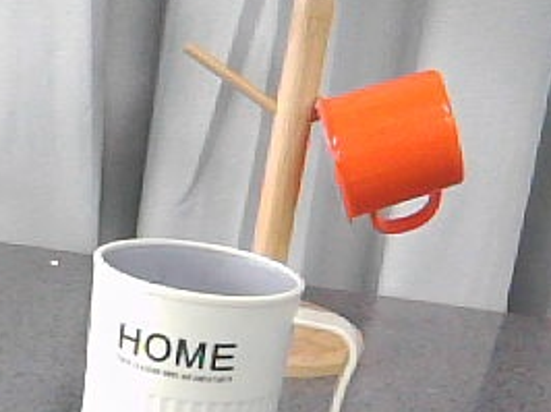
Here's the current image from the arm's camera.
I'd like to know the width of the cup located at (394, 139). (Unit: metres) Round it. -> 0.07 metres or so.
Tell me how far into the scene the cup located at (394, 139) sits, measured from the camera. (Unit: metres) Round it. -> That's 0.55 metres.
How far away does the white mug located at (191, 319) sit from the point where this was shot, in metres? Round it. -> 0.36 metres, roughly.
